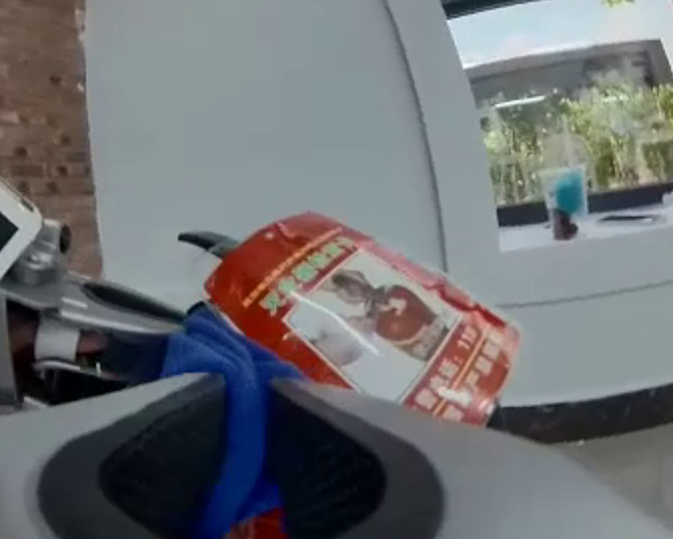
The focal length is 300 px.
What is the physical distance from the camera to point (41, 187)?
0.62 m

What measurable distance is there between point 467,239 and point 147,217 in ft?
2.67

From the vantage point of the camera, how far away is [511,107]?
30.12 inches

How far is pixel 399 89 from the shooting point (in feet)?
1.70

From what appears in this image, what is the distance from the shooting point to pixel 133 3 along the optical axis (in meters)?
0.61

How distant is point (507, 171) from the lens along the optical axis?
79.7 centimetres

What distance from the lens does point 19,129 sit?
527 millimetres

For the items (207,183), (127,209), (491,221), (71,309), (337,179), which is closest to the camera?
(71,309)

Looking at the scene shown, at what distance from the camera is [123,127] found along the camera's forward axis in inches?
28.32

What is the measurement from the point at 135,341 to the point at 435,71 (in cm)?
59.2

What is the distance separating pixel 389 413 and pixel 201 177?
0.74 m

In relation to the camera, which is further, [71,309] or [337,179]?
[337,179]

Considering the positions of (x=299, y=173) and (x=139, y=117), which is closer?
(x=299, y=173)

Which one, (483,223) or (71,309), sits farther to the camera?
(483,223)

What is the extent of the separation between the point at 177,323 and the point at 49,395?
8.9 centimetres

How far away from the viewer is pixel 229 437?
99 millimetres

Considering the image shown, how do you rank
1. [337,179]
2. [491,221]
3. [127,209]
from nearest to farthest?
[491,221]
[337,179]
[127,209]

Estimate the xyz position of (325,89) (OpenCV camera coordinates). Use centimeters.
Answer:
(-0.7, -36.2, 55.3)

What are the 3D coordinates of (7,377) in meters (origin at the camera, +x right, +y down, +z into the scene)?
(-0.134, 0.054, 0.078)

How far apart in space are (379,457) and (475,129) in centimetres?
55.3

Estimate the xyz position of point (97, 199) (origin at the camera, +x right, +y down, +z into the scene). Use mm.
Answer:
(-825, -231, 815)

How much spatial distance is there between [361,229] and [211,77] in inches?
20.71

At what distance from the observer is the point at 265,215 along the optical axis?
649 millimetres
